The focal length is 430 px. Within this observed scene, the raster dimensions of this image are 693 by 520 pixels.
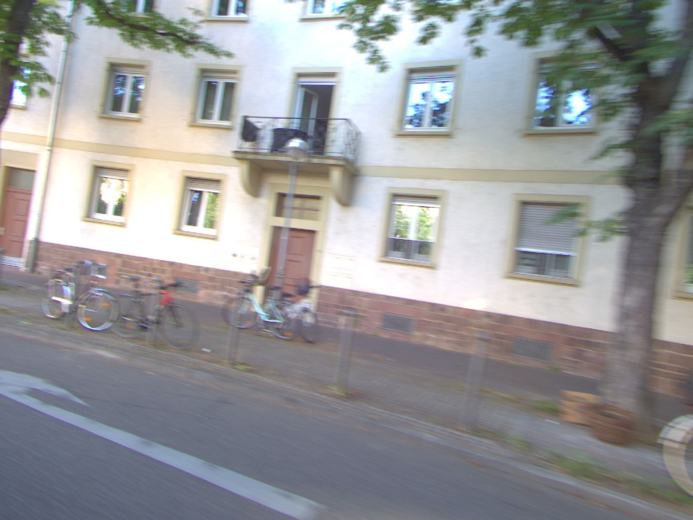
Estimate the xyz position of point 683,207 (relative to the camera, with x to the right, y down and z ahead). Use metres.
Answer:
(3.87, -0.58, 4.82)

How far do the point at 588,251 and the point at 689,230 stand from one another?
165cm

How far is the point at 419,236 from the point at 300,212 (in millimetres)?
3333

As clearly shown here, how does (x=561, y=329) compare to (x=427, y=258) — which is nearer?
(x=561, y=329)

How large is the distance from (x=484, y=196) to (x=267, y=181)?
5.79 metres

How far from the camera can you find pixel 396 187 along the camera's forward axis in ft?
34.4

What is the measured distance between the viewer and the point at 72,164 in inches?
521

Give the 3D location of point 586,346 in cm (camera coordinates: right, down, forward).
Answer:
(476, 164, 827)

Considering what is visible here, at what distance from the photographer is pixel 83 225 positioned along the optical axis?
13063 millimetres

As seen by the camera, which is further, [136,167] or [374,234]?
[136,167]

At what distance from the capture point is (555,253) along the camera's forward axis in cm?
892

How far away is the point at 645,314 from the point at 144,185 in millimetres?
12571

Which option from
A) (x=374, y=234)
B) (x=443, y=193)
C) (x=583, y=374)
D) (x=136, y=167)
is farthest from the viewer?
(x=136, y=167)

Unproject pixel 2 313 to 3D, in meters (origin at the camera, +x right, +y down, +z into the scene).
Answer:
(-5.83, 0.88, 7.41)

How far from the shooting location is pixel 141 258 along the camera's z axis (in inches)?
497

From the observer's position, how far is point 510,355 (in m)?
8.93

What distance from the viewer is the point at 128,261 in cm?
1265

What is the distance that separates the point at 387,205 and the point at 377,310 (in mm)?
2475

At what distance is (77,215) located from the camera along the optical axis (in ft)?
43.1

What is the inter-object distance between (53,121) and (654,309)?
15.6 meters

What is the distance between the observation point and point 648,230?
16.7 ft

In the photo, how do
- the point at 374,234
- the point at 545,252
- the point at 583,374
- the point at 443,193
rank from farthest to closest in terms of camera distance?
the point at 374,234
the point at 443,193
the point at 545,252
the point at 583,374

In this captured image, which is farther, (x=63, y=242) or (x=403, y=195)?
(x=63, y=242)
